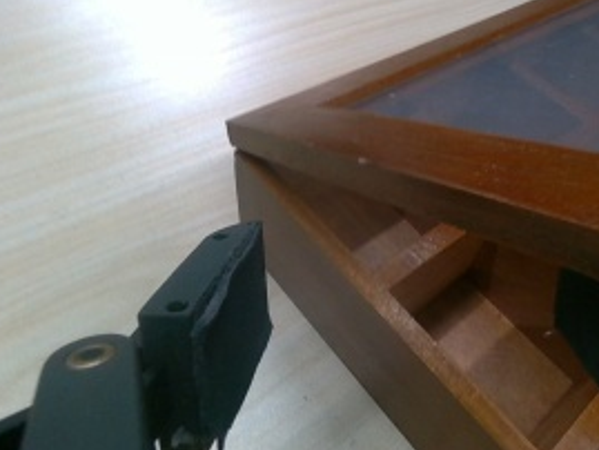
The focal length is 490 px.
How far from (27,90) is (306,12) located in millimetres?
166

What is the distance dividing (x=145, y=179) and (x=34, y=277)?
58 mm

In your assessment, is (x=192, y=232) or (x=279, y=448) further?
(x=192, y=232)

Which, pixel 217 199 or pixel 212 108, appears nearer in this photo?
pixel 217 199

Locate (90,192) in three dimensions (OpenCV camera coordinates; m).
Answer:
(-0.087, -0.014, 0.218)

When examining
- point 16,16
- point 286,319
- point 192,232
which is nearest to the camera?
point 286,319

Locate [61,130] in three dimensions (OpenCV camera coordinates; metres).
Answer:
(-0.109, -0.044, 0.240)

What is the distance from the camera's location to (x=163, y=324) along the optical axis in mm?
67

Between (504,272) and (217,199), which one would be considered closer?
(504,272)

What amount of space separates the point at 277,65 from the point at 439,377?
0.694ft

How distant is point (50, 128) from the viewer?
0.787ft

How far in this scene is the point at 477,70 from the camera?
18.4 centimetres

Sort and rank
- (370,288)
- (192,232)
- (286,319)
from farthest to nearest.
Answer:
(192,232)
(286,319)
(370,288)

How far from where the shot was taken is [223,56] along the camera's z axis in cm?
28.1

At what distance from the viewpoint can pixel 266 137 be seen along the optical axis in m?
0.146

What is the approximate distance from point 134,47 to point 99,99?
1.80 inches

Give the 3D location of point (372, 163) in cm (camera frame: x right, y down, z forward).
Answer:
(1.6, -1.3, 10.3)

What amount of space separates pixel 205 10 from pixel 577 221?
11.58 inches

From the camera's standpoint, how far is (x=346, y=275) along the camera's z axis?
0.138m

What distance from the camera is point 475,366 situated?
172 millimetres

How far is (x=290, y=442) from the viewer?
0.526 ft

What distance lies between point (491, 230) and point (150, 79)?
230 millimetres

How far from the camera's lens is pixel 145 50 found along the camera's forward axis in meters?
0.280
